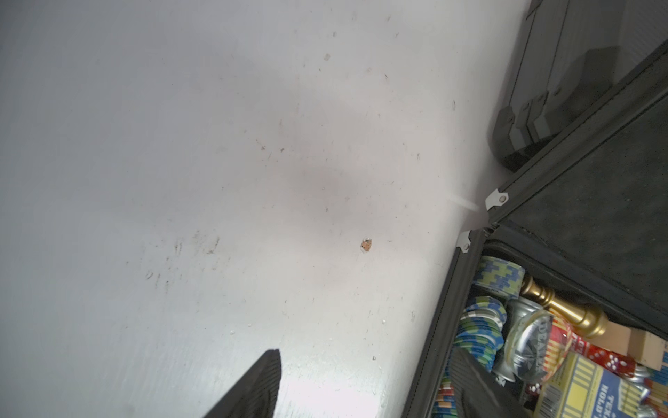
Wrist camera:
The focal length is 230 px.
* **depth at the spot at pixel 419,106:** 23.9cm.
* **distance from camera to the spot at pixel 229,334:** 18.7cm.
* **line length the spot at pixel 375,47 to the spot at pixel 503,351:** 29.0cm.
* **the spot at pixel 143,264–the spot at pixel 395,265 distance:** 20.7cm.
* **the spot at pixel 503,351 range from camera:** 19.7cm.
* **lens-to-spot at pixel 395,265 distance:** 21.7cm.
